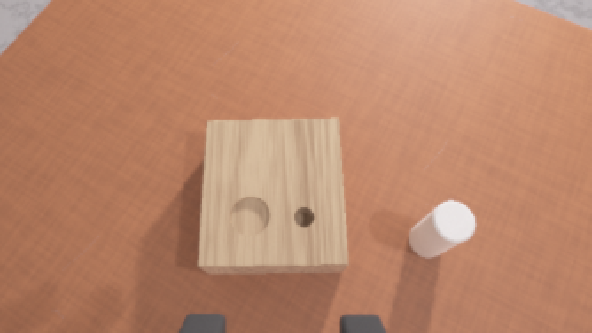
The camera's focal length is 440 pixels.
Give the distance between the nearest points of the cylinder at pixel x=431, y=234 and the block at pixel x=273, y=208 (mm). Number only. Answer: 52
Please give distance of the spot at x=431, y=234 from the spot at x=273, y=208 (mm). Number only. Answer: 105
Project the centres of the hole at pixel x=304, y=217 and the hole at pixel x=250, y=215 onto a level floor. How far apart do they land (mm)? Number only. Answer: 37
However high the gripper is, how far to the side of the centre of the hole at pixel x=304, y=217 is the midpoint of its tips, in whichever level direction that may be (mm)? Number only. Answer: 75
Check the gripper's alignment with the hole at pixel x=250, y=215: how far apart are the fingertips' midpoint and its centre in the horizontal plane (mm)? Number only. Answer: 80
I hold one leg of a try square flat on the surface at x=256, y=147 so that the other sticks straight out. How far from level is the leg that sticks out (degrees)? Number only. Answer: 90
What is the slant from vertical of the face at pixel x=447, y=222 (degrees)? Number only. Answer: 89
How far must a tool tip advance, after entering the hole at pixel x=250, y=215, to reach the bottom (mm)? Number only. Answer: 4
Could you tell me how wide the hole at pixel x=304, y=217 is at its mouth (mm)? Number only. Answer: 14
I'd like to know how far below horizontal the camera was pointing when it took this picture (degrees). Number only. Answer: 71
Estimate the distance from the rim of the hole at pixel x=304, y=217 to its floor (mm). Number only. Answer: 15
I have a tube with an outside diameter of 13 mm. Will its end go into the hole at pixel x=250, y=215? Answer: Yes
